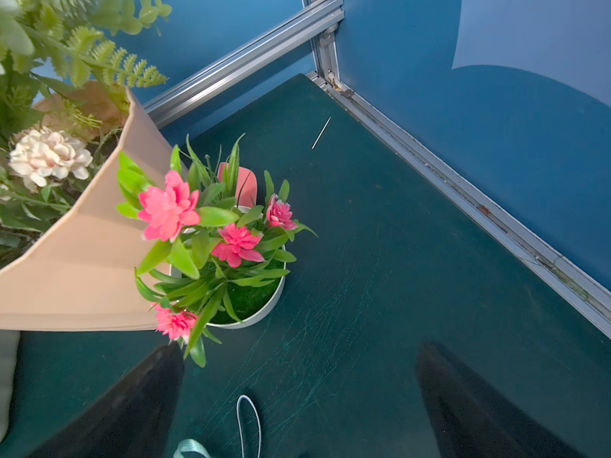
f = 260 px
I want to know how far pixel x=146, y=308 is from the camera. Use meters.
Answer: About 0.242m
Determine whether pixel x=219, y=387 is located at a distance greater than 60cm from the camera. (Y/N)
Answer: N
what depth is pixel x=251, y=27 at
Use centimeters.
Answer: About 40.3cm
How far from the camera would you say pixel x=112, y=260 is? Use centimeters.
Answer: About 18.1cm
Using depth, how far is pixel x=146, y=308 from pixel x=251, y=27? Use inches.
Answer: About 16.4in
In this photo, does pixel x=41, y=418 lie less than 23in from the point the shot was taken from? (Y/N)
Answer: Y
